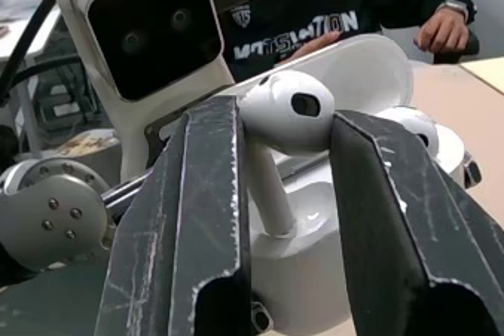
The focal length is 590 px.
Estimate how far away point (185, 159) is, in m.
0.07
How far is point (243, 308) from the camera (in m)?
0.06
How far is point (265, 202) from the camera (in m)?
0.12
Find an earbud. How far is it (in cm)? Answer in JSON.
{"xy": [289, 109], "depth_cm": 9.7}
